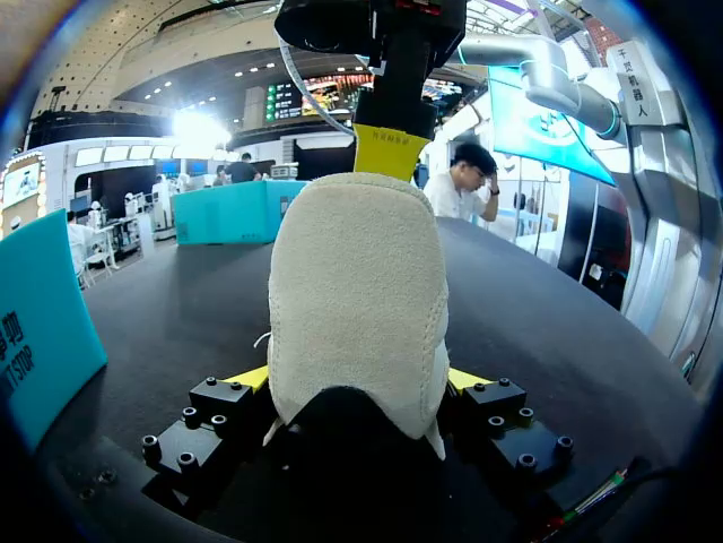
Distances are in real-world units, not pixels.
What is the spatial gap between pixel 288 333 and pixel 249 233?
488 mm

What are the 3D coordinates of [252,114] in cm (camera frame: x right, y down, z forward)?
(-289.2, -437.3, 488.6)

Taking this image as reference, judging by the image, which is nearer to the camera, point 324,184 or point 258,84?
point 324,184

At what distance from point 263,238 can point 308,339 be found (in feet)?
1.571

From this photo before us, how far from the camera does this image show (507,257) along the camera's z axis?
45.7 cm

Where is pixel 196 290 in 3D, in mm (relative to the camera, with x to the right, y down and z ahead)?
(-220, 18, 267)

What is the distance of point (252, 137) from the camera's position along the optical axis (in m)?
5.250

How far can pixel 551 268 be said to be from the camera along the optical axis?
397 millimetres

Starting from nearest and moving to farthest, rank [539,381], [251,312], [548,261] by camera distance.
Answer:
[539,381]
[251,312]
[548,261]

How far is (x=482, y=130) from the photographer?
401.4 centimetres

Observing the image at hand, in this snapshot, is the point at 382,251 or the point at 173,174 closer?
the point at 382,251

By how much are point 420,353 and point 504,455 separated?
40mm

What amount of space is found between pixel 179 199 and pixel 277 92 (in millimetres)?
6688

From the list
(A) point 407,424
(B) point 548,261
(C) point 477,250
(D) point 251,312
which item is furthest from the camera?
(B) point 548,261

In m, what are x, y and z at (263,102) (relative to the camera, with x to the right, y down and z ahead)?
(-2.590, -4.715, 4.807)

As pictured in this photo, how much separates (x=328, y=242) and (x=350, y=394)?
0.043 m

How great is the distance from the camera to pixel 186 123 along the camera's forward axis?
3999mm

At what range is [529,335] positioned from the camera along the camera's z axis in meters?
0.190

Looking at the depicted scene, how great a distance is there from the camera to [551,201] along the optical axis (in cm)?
213.3

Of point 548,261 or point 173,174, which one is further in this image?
point 173,174

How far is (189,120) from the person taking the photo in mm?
4012

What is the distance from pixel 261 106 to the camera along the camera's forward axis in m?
4.852

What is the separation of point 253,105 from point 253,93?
15.96 inches
